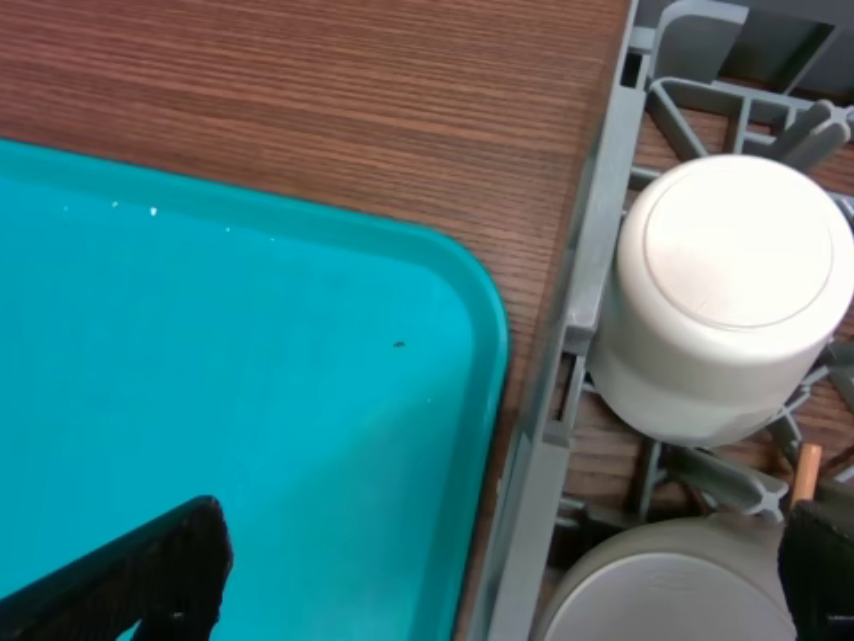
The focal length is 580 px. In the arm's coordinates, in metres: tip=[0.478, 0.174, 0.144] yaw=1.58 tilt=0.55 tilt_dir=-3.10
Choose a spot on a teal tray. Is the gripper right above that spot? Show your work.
Teal tray: pixel (225, 340)
Going straight down, the gripper lands at: (506, 475)
Offset right in the picture ~ -0.123 m
Offset up in the picture ~ 0.042 m
Picture right, in the arm's axes = (cos(yaw), sin(yaw)) = (cos(1.58), sin(1.58)) = (-0.009, 1.000)
Picture up, in the arm's axes = (-sin(yaw), cos(yaw)) = (-1.000, -0.009)
Move = offset right * picture right + offset up * picture up = -0.123 * (-0.009, 1.000) + 0.042 * (-1.000, -0.009) = (-0.041, -0.123) m
Goal = tip + move = (0.478, 0.174) + (-0.041, -0.123) = (0.437, 0.051) m
Length of the move = sqrt((-0.041)**2 + (-0.123)**2) = 0.130 m
Lined up (within 0.02 m)? 0.130 >= 0.02, so no
